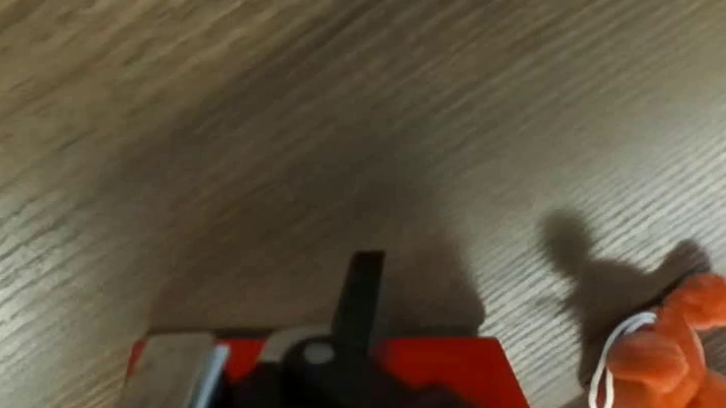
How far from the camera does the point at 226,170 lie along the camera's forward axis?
8.34 inches

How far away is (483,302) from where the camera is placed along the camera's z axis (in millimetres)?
242

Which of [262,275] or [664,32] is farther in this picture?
[262,275]

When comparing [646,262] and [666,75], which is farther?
[646,262]

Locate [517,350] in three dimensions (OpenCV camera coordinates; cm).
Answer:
(5.3, 5.1, 25.4)

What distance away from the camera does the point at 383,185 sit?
218 millimetres

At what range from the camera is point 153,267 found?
0.225m

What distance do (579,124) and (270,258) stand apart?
0.327 ft

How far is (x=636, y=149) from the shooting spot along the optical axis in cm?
21.9

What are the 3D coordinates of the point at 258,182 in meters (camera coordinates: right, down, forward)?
(-0.029, -0.006, 0.214)

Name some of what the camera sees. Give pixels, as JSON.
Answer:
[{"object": "drawer", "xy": [464, 380]}]

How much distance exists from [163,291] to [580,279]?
0.130 metres

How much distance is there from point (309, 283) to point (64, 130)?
7.9 cm

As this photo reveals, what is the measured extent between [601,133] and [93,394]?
175 mm

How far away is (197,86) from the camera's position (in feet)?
0.654

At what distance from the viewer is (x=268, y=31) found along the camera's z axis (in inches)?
7.63

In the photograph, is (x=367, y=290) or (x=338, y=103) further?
(x=338, y=103)

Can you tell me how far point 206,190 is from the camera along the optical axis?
8.44 inches
